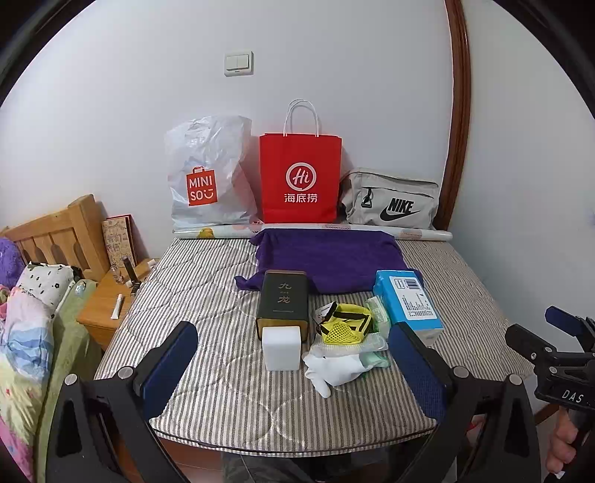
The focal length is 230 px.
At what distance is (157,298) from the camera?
0.427 meters

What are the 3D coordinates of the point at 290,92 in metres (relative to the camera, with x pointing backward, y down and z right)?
(-0.569, -0.508, -0.008)

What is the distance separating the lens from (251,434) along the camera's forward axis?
0.232 metres

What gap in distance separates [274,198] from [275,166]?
0.320ft

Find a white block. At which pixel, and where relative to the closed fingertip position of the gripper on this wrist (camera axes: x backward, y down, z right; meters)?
(282, 347), offset (-0.148, 0.081, -0.015)

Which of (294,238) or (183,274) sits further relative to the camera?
(294,238)

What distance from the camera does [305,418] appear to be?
0.255 metres

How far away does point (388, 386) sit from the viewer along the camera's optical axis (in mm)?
290

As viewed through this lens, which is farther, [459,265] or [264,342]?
[459,265]

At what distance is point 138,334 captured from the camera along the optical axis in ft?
1.120

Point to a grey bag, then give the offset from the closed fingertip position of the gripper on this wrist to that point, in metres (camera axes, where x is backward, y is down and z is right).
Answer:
(389,204), offset (-0.510, -0.198, 0.291)

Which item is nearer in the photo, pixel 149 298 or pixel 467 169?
pixel 149 298

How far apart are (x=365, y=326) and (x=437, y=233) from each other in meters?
0.527

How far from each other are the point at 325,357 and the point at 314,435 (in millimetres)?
113

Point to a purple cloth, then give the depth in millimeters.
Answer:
(327,258), 558 millimeters

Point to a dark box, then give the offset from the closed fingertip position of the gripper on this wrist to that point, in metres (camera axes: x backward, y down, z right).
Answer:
(285,299), offset (-0.229, 0.032, -0.014)

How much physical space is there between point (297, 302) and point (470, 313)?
1.368ft

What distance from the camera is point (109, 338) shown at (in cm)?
53.2

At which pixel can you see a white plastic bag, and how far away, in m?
(208,174), 0.541 m

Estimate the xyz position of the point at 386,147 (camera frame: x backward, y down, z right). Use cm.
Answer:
(-68.4, -38.5, 32.5)

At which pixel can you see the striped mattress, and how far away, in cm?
(208,282), 48.0 cm

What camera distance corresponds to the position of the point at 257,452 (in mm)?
218

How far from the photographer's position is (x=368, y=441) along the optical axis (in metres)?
0.222
